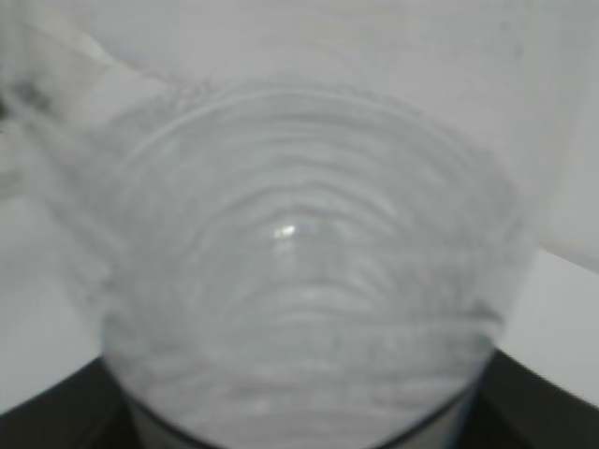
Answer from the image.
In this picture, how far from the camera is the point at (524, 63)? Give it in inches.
around 13.1 inches
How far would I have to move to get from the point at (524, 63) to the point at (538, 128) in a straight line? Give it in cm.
around 5.1 centimetres
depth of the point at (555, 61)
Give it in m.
around 0.319 metres
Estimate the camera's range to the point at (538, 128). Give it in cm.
around 35.0 centimetres
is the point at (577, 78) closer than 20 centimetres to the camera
no
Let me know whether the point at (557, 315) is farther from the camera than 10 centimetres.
yes
